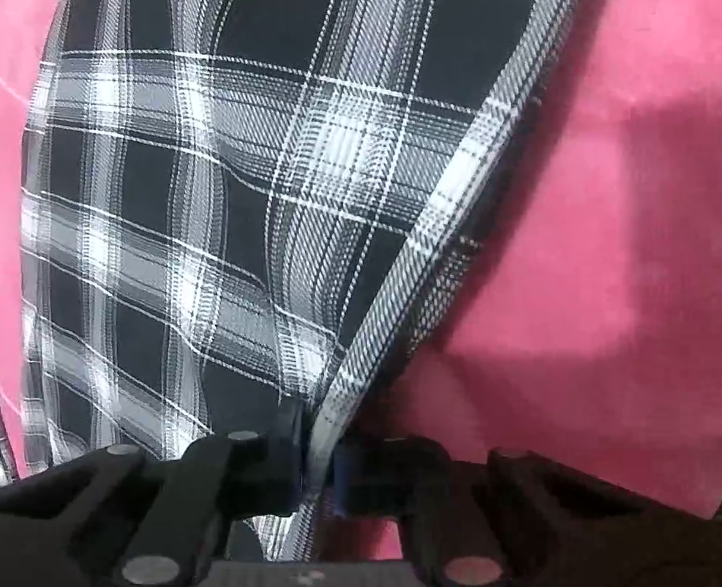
Input: Pick the farther one: the point at x=10, y=152 or the point at x=302, y=140. Reply in plain English.
Output: My answer is the point at x=10, y=152.
Input: Which is closest to the camera between the point at x=371, y=143 and the point at x=538, y=60? Reply in plain English.
Output: The closer one is the point at x=538, y=60.
Input: Tell me the distance from the viewpoint to the point at x=505, y=204. Reply in plain English.
Output: The depth is 0.137 m.
Input: Camera distance of the point at x=357, y=214? Reply in plain English.
Output: Roughly 0.140 m.
Input: How far from the camera would you say the point at x=525, y=280 is? Reply in plain English.
Output: Roughly 0.138 m.
Input: distance the point at x=525, y=280 and the point at x=302, y=140
Reply in plain English.
Output: It's about 0.070 m.
